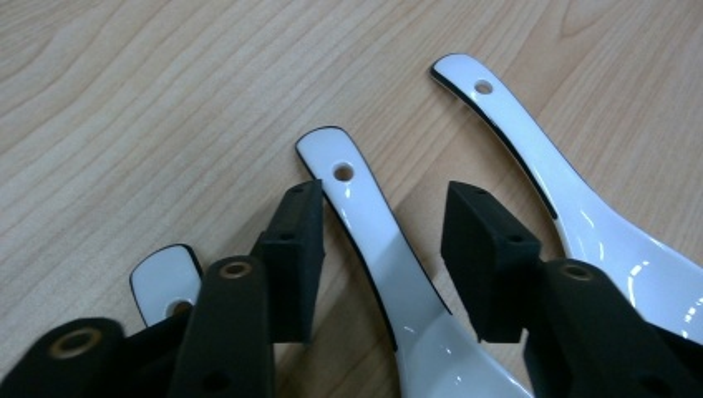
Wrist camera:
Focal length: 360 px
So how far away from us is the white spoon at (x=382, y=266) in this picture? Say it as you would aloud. Ten centimetres.
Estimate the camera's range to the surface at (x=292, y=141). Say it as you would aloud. Twelve centimetres.
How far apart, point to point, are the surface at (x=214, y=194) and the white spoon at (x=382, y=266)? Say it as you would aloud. Six centimetres.
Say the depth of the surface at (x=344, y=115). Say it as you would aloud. Twelve centimetres.
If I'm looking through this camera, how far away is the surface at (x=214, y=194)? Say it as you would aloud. Eleven centimetres.
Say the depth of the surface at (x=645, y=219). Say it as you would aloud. Thirteen centimetres.
